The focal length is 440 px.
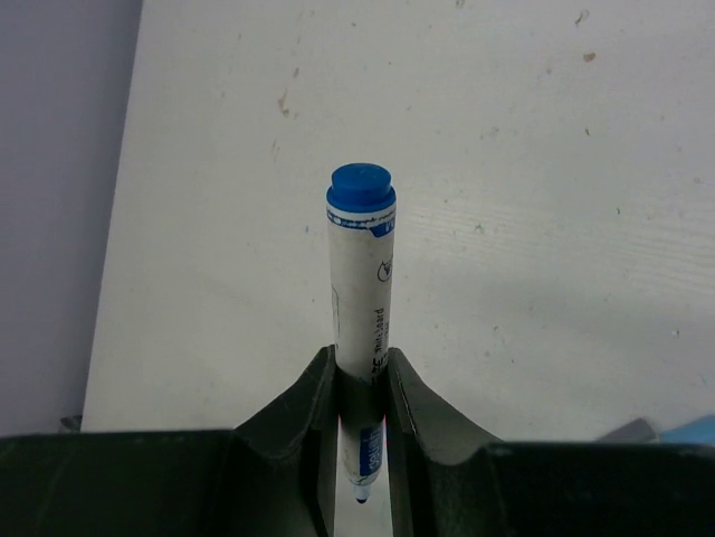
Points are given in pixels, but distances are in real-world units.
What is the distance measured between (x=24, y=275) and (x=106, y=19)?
354 mm

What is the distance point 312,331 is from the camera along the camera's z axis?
38.8 cm

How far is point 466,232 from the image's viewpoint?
313 mm

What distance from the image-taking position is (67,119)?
0.565 meters

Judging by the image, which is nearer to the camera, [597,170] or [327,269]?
[597,170]

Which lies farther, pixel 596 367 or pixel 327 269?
pixel 327 269

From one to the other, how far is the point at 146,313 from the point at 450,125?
16.65 inches

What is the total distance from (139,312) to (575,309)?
1.629 ft

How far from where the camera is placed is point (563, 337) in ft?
0.901

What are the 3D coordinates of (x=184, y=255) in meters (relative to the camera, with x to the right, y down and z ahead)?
(-0.206, -0.023, 0.497)

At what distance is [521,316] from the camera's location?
28.9 cm

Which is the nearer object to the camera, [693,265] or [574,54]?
[693,265]

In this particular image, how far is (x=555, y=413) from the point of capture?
0.275 m

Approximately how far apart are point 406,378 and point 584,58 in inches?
10.37

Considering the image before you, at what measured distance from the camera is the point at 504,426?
0.959ft

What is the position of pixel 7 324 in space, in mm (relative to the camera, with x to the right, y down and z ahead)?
(-464, 64, 560)

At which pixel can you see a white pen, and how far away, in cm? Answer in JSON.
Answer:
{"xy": [360, 281], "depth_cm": 10.1}

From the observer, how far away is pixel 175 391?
0.496 meters
